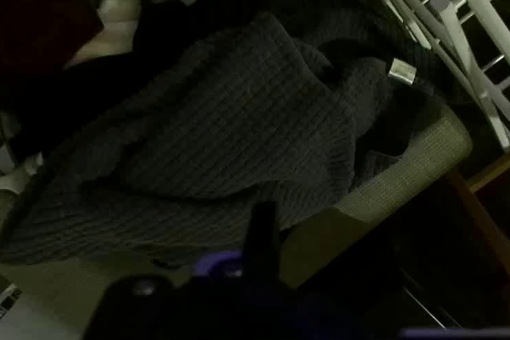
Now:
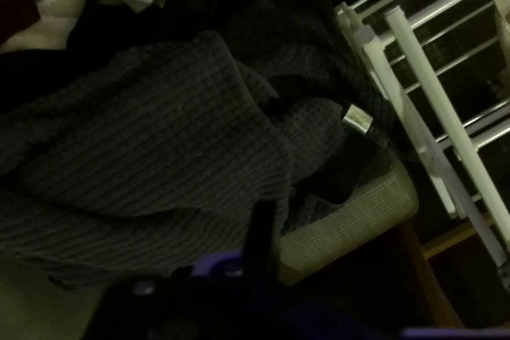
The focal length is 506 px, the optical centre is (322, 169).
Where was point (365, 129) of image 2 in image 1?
[410, 80]
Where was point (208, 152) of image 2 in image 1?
[280, 127]
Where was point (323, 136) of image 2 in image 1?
[372, 93]
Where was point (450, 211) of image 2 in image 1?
[505, 145]
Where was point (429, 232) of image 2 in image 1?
[473, 168]
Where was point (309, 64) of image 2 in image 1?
[349, 26]
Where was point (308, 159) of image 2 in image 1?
[363, 117]
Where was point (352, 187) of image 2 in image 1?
[408, 138]
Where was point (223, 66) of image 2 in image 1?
[281, 44]
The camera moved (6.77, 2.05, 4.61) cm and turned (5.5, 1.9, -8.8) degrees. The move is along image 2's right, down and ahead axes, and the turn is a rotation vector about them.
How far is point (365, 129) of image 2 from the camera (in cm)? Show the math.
Same point in image 1: (410, 80)
Lens distortion: small
Corrected for the turn = (410, 80) rotated by (-5.5, -1.9, 8.8) degrees = (401, 142)
Disparity in x = 401 − 365 = 36 px
Pixels from centre = 401 − 322 = 79 px
Depth = (focal length × move right − pixels from centre × move ahead) / disparity = (506 × 6.77 − 79 × 4.61) / 36 = (3425.62 − 364.19) / 36 = 3061.43 / 36 = 85.0 cm
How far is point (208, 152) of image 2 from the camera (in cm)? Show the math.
Same point in image 1: (280, 127)
Lens distortion: small
Corrected for the turn = (280, 127) rotated by (-5.5, -1.9, 8.8) degrees = (267, 168)
Disparity in x = 267 − 208 = 59 px
Pixels from centre = 267 − 322 = -55 px
Depth = (focal length × move right − pixels from centre × move ahead) / disparity = (506 × 6.77 − (-55) × 4.61) / 59 = (3425.62 − (-253.55)) / 59 = 3679.17 / 59 = 62.4 cm
